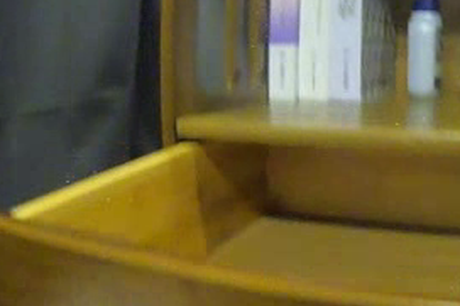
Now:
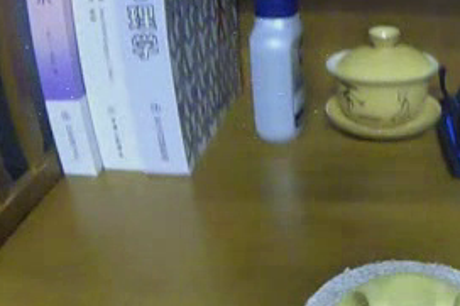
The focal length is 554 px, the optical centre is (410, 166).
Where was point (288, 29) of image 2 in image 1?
[434, 20]
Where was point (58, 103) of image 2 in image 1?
[278, 46]
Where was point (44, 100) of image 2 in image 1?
[270, 44]
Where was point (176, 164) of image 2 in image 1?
[352, 93]
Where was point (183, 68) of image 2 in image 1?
[366, 35]
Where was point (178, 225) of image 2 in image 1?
[354, 110]
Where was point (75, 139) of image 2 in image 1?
[284, 72]
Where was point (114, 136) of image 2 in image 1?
[311, 71]
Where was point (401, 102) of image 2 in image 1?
out of view
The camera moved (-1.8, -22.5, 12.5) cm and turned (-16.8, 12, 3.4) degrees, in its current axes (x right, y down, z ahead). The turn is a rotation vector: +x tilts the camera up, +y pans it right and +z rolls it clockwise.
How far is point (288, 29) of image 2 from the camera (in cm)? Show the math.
In image 1: (434, 20)
Lens distortion: too large to triangulate
Depth by eye ~ 35.8 cm
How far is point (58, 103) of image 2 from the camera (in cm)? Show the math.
In image 1: (278, 46)
Lens distortion: too large to triangulate
Depth by eye ~ 31.4 cm
